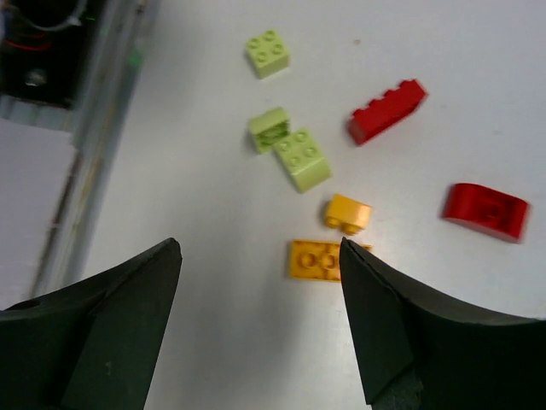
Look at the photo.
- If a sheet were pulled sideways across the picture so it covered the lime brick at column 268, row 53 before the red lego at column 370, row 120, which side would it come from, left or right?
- left
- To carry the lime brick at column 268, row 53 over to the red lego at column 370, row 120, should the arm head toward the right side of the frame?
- yes
